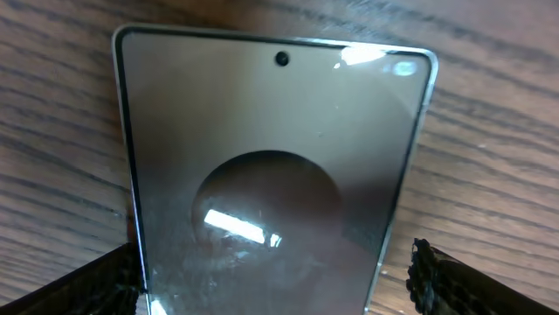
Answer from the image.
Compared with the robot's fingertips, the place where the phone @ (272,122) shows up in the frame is higher.
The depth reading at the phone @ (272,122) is 3 in.
